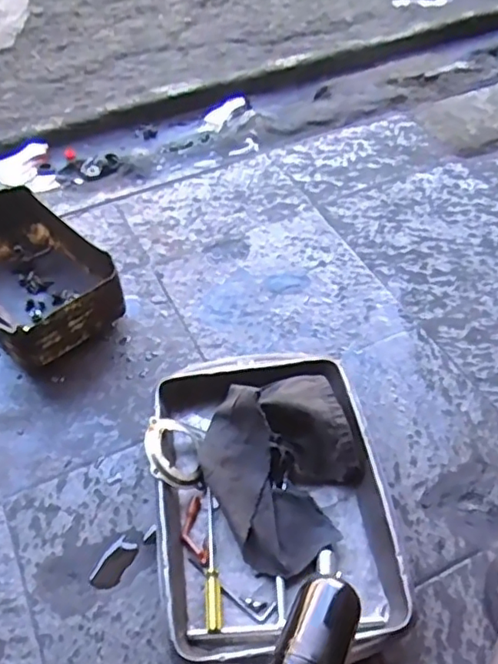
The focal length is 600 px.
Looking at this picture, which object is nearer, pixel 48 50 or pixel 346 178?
pixel 346 178

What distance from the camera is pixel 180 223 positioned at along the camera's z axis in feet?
3.307

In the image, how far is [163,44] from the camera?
4.892ft

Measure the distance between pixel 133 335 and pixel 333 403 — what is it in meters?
0.316

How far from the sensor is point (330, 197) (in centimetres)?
103.2

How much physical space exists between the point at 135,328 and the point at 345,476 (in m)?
0.365

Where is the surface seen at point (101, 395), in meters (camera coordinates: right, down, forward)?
(-0.193, 0.084, 0.785)

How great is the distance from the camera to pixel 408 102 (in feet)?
4.138

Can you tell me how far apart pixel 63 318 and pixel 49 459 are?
181 mm

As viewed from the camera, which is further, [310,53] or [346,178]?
[310,53]

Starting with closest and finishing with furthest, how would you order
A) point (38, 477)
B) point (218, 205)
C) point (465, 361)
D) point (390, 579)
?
1. point (390, 579)
2. point (38, 477)
3. point (465, 361)
4. point (218, 205)

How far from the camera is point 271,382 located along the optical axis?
29.30 inches

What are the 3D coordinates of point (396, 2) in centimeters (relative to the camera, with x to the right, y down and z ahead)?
(37.6, -83.6, 159.8)

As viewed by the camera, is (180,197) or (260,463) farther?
(180,197)

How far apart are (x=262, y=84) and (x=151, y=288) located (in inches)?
26.71

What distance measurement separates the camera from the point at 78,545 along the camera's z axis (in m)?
0.655

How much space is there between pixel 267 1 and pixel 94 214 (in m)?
0.957

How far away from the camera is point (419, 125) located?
116.2cm

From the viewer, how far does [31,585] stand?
62.6cm

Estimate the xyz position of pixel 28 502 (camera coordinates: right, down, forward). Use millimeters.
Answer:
(-257, 198, 687)

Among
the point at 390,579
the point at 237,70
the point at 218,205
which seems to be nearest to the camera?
the point at 390,579

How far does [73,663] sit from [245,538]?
0.209 meters

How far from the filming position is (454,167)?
41.91 inches
